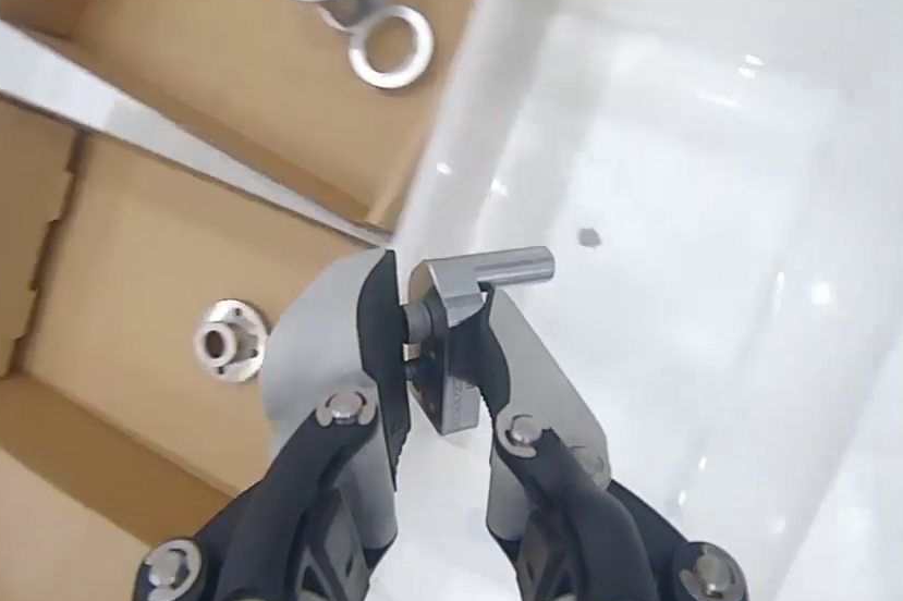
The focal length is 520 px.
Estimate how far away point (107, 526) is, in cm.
31.3
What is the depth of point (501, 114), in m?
0.293
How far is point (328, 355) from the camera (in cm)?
10.9
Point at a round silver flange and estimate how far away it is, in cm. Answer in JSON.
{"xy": [232, 335], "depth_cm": 34.0}
